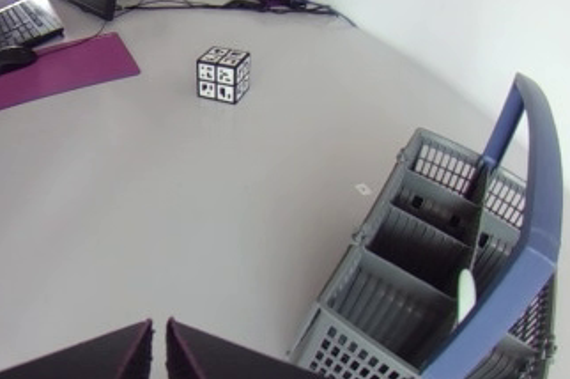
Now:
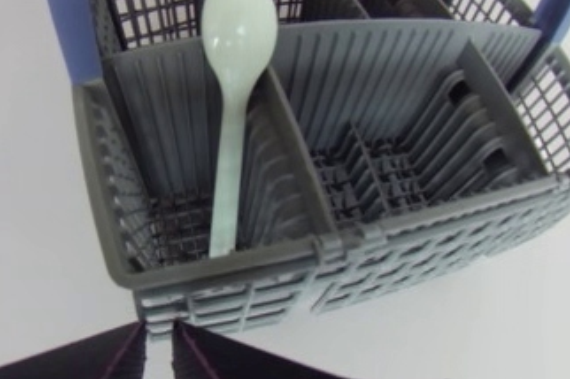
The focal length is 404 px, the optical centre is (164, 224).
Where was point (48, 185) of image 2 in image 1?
[165, 304]
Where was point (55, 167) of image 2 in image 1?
[172, 292]
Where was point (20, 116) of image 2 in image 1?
[144, 248]
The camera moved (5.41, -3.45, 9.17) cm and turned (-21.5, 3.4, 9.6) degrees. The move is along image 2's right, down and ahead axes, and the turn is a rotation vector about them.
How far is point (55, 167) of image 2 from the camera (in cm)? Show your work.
Same point in image 1: (172, 292)
Lens distortion: small
Corrected for the turn = (172, 292) rotated by (21.5, -3.4, -9.6) degrees = (146, 139)
Disparity in x = 146 - 55 = 91 px
Pixels from centre = 146 - 164 = -18 px
Depth = (focal length · move right - pixels from centre · move ahead) / disparity = (404 · 5.41 - (-18) · 9.17) / 91 = (2185.64 - (-165.06)) / 91 = 2350.7 / 91 = 25.8 cm
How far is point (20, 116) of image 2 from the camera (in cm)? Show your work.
Same point in image 1: (144, 248)
Lens distortion: too large to triangulate
Estimated depth ≈ 26.9 cm
